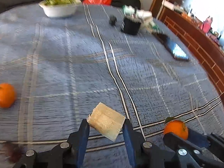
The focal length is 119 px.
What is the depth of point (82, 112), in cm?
15.9
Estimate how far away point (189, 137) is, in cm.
12.9
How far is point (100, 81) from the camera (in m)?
0.196
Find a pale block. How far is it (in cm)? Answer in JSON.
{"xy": [106, 121], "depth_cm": 11.5}
